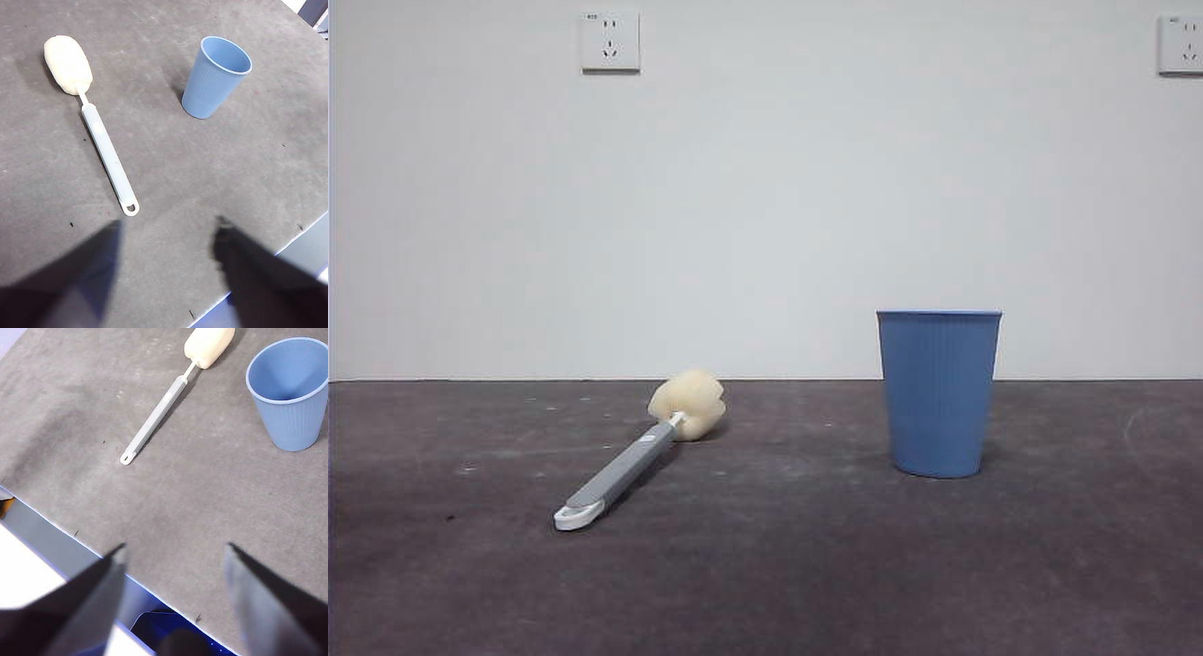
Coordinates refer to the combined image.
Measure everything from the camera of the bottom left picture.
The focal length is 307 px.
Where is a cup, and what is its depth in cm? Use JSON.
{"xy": [293, 393], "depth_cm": 36.9}
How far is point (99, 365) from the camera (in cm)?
61.0
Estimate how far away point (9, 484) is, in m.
0.56
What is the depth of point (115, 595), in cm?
11.2
